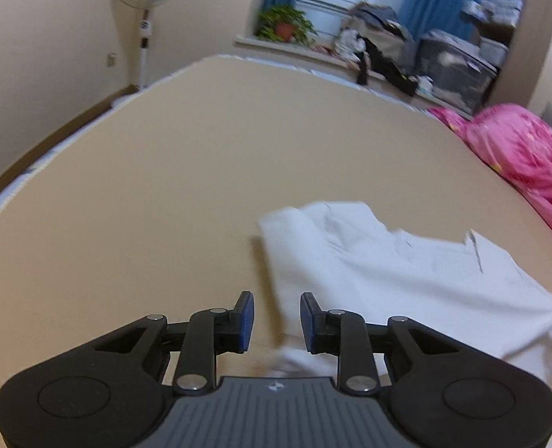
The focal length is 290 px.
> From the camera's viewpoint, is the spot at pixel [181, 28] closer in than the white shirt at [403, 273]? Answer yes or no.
No.
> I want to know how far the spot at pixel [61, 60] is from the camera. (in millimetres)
Roughly 1072 millimetres from the viewpoint.
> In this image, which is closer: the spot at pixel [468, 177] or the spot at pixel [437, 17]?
the spot at pixel [468, 177]
